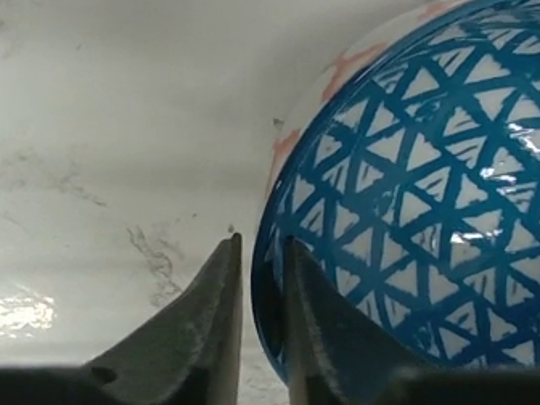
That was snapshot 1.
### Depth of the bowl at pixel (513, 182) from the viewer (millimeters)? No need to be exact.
195mm

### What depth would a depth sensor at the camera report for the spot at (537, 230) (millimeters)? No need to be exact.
195mm

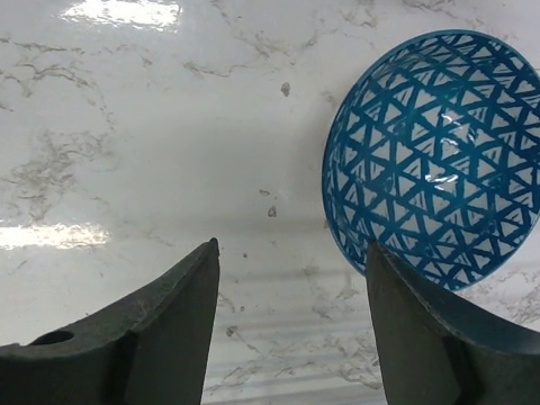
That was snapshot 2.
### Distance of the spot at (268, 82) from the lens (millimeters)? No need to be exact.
217mm

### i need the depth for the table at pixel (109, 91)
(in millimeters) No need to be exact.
202mm

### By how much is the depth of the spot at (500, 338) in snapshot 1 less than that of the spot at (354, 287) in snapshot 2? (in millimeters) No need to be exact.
70mm

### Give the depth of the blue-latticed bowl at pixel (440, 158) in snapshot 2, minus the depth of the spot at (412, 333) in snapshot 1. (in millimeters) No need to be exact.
44mm

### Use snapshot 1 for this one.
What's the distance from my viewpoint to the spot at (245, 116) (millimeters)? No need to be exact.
173mm

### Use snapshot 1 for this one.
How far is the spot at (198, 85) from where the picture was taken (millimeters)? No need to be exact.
165mm

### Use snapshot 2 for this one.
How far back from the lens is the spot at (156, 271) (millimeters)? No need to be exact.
228mm

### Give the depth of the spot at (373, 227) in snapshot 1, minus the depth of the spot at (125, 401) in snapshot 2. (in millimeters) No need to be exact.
114mm

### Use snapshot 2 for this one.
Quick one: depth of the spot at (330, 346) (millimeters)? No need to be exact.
263mm

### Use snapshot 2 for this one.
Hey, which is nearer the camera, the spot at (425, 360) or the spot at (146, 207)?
the spot at (425, 360)

